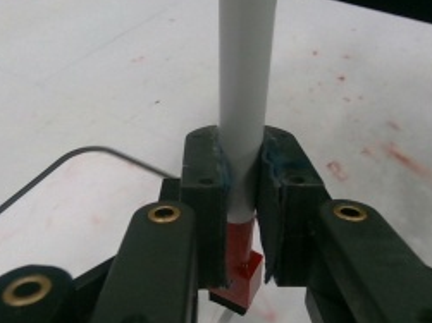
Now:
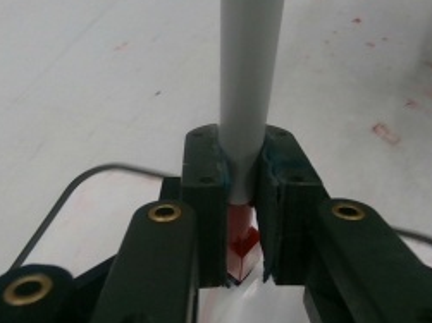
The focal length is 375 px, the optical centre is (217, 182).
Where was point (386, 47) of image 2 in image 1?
[359, 104]
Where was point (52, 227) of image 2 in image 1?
[42, 186]
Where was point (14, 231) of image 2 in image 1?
[10, 182]
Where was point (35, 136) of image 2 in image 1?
[46, 114]
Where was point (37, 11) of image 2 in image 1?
[75, 17]
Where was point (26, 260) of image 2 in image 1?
[14, 205]
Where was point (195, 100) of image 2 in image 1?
[187, 113]
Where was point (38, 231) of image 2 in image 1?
[30, 186]
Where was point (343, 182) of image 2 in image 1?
hidden
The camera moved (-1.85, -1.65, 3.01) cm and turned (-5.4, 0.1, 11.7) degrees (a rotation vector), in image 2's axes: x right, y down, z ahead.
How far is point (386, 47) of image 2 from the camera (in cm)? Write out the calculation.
Match in image 1: (359, 104)
Lens distortion: small
With the camera's turn undone = (359, 104) rotated by (5.4, -0.1, -11.7) degrees = (339, 38)
Parallax in x = 339 − 386 = -47 px
Pixels from centre = 339 − 217 = 122 px
Depth = (focal length × move right − pixels from centre × move ahead) / parallax = (375 × (-1.85) − 122 × 3.01) / (-47) = (-693.75 − 367.22) / (-47) = -1060.97 / (-47) = 22.6 cm
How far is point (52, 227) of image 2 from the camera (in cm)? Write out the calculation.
Match in image 1: (42, 186)
Lens distortion: small
With the camera's turn undone = (42, 186) rotated by (5.4, -0.1, -11.7) degrees = (42, 186)
Parallax in y = 186 − 227 = -41 px
Pixels from centre = 186 − 182 = 4 px
Depth = (focal length × move down − pixels from centre × move ahead) / parallax = (375 × (-1.65) − 4 × 3.01) / (-41) = (-618.75 − 12.04) / (-41) = -630.79 / (-41) = 15.4 cm
